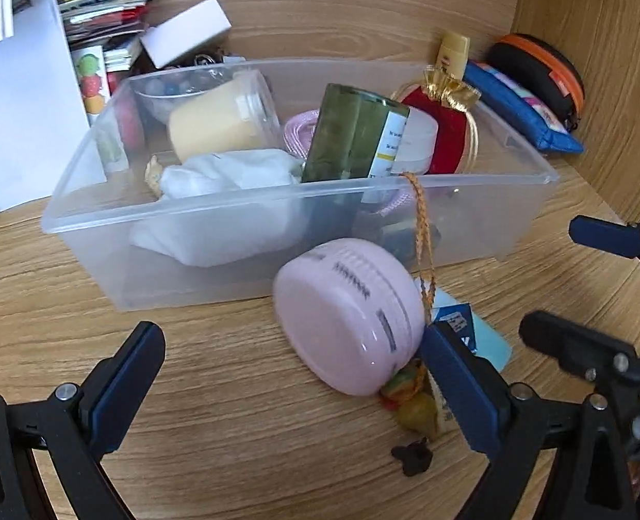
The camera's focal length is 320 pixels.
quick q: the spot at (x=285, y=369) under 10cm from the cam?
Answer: Nope
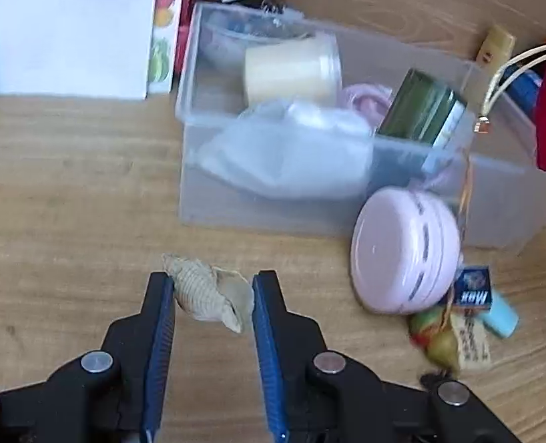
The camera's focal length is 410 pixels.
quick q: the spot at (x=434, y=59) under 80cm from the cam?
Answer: Yep
